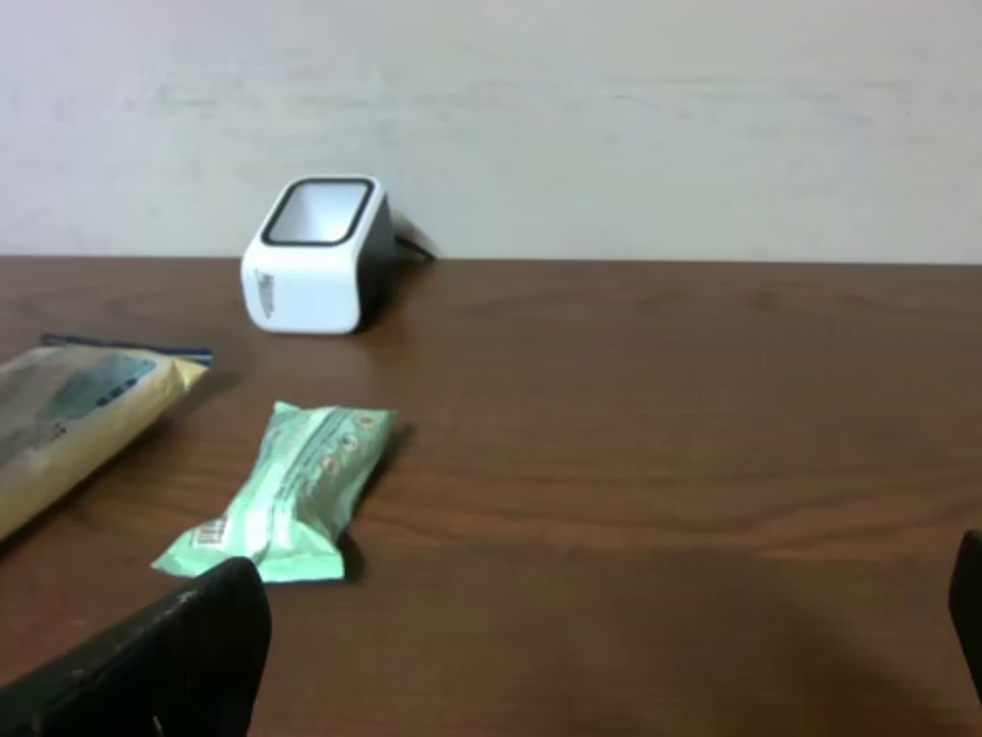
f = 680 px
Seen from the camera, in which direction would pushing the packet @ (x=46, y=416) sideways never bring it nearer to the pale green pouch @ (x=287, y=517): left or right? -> Left
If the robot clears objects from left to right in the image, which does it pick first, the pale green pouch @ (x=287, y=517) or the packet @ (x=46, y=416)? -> The packet
